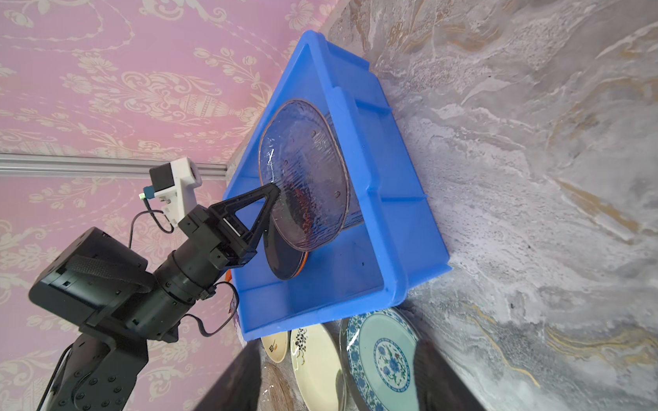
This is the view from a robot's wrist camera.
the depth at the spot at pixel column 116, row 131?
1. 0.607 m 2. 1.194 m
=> 1. 0.607 m
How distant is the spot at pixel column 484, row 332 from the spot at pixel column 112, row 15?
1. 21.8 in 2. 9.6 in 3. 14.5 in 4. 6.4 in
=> 1. 21.8 in
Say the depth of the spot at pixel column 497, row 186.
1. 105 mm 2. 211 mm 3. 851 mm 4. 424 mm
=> 2. 211 mm
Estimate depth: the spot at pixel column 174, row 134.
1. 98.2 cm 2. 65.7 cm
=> 2. 65.7 cm
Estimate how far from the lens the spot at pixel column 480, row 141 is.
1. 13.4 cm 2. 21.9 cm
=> 2. 21.9 cm
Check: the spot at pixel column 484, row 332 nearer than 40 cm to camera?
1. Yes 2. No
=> 1. Yes
